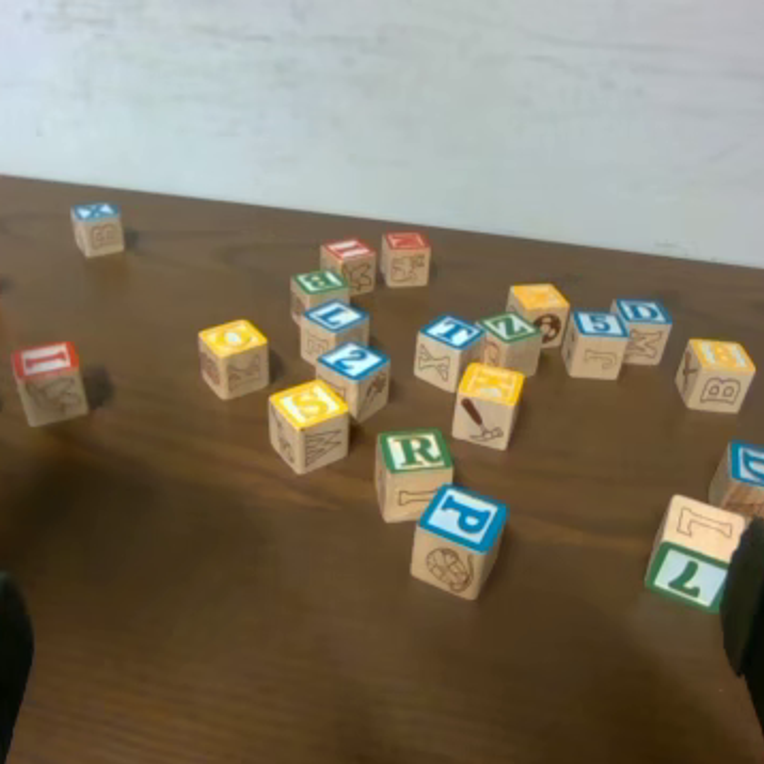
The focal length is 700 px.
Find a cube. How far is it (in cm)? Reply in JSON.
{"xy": [455, 547], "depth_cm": 27.2}
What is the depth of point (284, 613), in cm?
27.5
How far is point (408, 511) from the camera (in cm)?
31.6
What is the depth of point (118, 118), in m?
0.611
